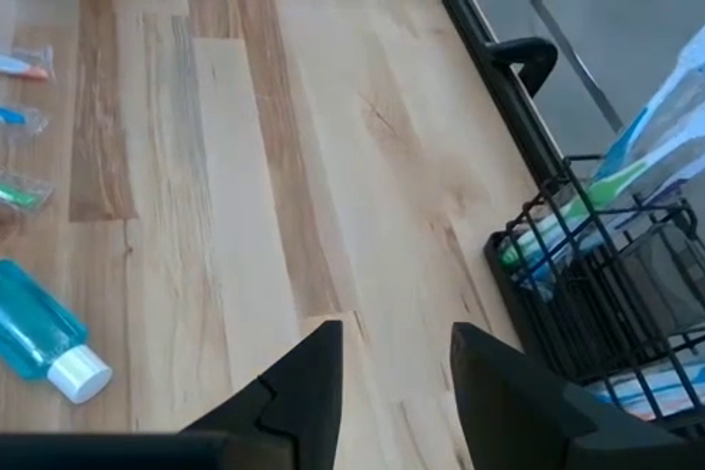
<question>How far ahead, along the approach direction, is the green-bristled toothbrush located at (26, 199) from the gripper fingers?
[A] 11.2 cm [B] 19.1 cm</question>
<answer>B</answer>
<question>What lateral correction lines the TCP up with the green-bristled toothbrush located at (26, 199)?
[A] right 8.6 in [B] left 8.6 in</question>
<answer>B</answer>
